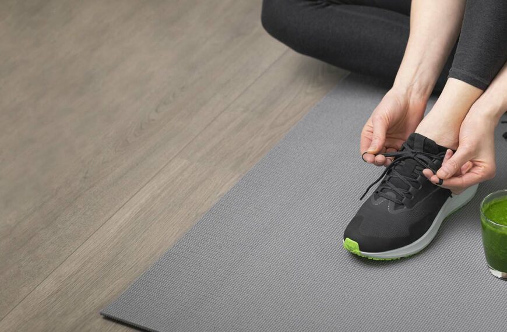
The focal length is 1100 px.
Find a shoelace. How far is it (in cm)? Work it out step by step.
Position in the image: (405, 179)
Endpoints: (360, 199), (444, 151)
Size in the image = sqrt((444 - 360)**2 + (199 - 151)**2) = 97 px
True size ~ 14.3 cm
Depth = focal length * true size / size in the image = 1100 * 14.3 / 97 = 162.2 cm
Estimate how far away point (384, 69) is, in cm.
192.6
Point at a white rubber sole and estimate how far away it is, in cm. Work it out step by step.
Position in the image: (430, 232)
Endpoints: (379, 259), (478, 186)
Size in the image = sqrt((478 - 379)**2 + (259 - 186)**2) = 123 px
True size ~ 18.3 cm
Depth = focal length * true size / size in the image = 1100 * 18.3 / 123 = 163.7 cm
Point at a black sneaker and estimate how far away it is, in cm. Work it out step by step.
Position in the image: (404, 205)
Endpoints: (366, 256), (446, 148)
Size in the image = sqrt((446 - 366)**2 + (256 - 148)**2) = 134 px
True size ~ 19.8 cm
Depth = focal length * true size / size in the image = 1100 * 19.8 / 134 = 162.5 cm
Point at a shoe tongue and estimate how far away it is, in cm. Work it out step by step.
Position in the image: (412, 163)
Endpoints: (388, 193), (429, 138)
Size in the image = sqrt((429 - 388)**2 + (193 - 138)**2) = 69 px
True size ~ 10.0 cm
Depth = focal length * true size / size in the image = 1100 * 10.0 / 69 = 159.4 cm
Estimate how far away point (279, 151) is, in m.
1.84
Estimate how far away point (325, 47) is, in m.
1.96
